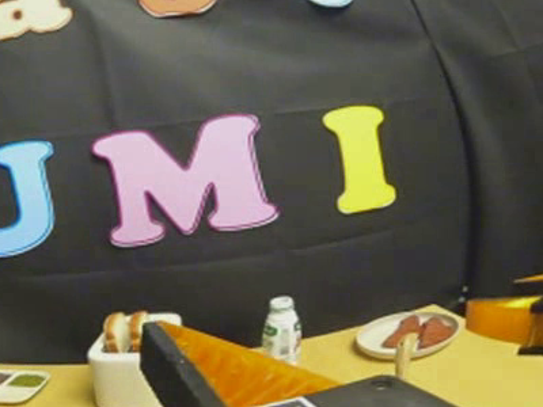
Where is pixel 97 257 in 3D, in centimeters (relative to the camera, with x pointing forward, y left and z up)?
(84.9, 35.8, -13.2)

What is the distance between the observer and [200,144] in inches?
35.18

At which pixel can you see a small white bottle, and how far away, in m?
[283, 328], 0.673 m

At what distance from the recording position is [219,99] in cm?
90.1

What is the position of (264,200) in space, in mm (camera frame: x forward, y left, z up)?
(934, 16, 8)

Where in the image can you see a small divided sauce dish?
(2, 388)

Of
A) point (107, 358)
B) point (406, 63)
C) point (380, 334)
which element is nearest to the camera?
point (107, 358)

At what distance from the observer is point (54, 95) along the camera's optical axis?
0.805 m

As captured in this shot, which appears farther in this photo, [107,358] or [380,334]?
[380,334]

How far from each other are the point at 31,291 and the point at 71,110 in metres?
0.462

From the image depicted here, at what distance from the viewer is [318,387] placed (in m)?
0.125

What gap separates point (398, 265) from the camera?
1026 millimetres

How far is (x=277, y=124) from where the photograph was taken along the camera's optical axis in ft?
3.056

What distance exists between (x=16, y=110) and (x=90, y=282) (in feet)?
1.513

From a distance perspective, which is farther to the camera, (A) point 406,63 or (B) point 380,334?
(A) point 406,63

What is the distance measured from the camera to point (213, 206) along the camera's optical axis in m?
0.916

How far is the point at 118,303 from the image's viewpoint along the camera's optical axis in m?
0.871

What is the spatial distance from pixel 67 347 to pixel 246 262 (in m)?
0.448

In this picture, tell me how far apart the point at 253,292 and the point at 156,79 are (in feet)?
1.833
